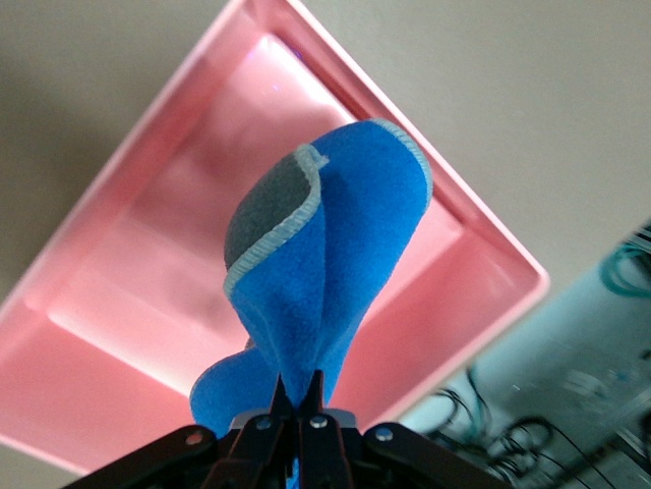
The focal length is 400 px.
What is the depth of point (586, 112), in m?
0.313
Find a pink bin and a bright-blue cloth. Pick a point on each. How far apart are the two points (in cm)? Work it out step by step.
Pink bin: at (118, 315), depth ≈ 33.8 cm
Bright-blue cloth: at (319, 233), depth ≈ 14.1 cm
Difference across the image ≈ 18.9 cm
Depth difference = 33.8 - 14.1 = 19.7 cm
Distance = √(difference across the image² + depth difference²) = √(18.9² + 19.7²) = 27.3 cm
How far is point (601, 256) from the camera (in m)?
0.368
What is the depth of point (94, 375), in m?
0.329
